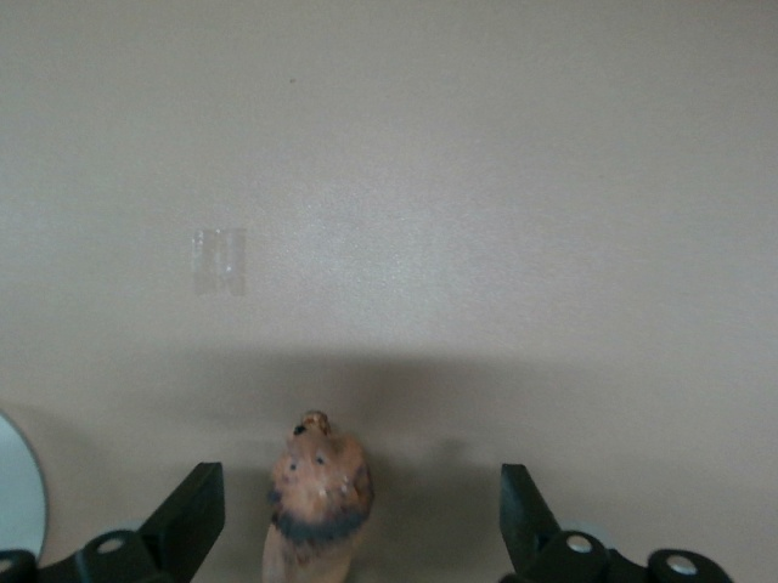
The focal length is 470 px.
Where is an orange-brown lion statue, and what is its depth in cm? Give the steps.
Pixel: (317, 497)
Opposite edges: (270, 494), (370, 505)
Apparent span = √((370 − 270)² + (505 − 494)²) = 101 px
Real span ≈ 3.0 cm
Depth = focal length × real span ÷ apparent span = 470 × 3.0 ÷ 101 = 14.0 cm
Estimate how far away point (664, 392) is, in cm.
20.3
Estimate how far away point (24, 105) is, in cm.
20.6
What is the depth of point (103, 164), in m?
0.205
